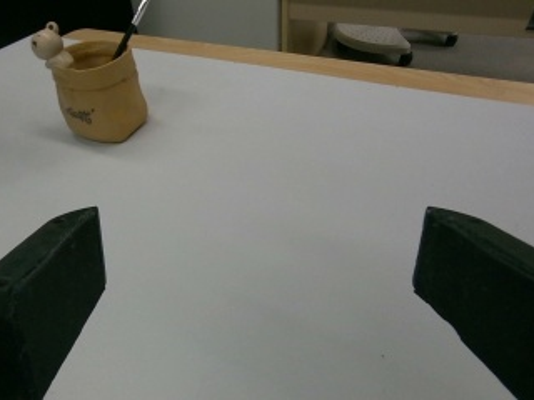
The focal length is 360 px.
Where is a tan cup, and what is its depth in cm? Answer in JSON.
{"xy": [100, 95], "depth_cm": 32.3}
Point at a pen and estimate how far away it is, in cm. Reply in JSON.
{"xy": [122, 50], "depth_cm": 33.8}
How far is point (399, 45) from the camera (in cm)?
168.7
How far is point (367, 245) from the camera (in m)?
0.24
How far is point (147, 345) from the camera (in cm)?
20.4
